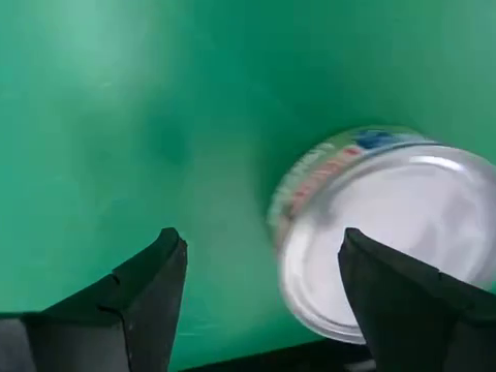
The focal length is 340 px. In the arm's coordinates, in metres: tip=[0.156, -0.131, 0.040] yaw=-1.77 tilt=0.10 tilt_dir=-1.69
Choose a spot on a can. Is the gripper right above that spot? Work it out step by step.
Can: pixel (414, 207)
Going straight down, the gripper lands at: (246, 206)
Gap right in the image ~ 0.054 m
Gap up in the image ~ 0.011 m
Image right, in the arm's axes = (cos(yaw), sin(yaw)) = (cos(-1.77), sin(-1.77)) = (-0.198, -0.980)
Image up, in the arm's axes = (-sin(yaw), cos(yaw)) = (0.980, -0.198)
Move = gap right * image right + gap up * image up = 0.054 * (-0.198, -0.980) + 0.011 * (0.980, -0.198) = (0.000, -0.055) m
Target = tip + move = (0.156, -0.131) + (0.000, -0.055) = (0.156, -0.186) m
Length of the move = sqrt(0.000**2 + (-0.055)**2) = 0.055 m
Lined up (within 0.02 m)? 0.055 >= 0.02, so no
